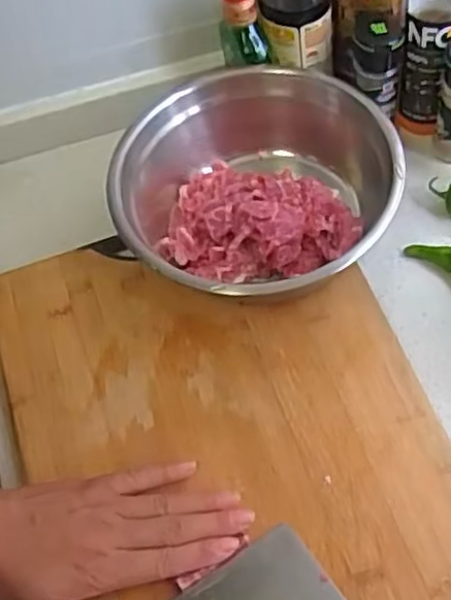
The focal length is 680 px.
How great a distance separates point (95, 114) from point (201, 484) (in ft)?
1.197

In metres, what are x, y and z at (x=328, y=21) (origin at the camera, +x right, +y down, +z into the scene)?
(0.088, -0.228, 0.569)

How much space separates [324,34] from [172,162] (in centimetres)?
16.5

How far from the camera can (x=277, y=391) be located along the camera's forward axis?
49.2cm

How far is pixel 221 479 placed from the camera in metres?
0.466

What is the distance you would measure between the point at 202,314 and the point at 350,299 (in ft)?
0.378

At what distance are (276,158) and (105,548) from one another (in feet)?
1.146

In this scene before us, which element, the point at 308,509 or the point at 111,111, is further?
the point at 111,111

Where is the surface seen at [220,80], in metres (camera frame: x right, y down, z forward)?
(0.000, -0.176, 0.574)

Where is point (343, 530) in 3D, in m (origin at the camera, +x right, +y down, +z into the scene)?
(0.078, 0.152, 0.433)

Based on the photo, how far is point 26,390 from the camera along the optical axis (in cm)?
52.8

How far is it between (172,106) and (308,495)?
0.317 m

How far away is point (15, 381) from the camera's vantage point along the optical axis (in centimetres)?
53.4

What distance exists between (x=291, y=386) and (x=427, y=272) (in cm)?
15.4

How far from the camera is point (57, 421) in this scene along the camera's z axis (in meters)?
0.511

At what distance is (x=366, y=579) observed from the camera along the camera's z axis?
41.4 cm

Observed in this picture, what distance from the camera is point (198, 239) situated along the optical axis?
53.8 centimetres

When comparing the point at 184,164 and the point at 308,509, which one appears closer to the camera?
the point at 308,509

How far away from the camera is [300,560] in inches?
16.12

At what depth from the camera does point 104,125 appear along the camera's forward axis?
26.31 inches
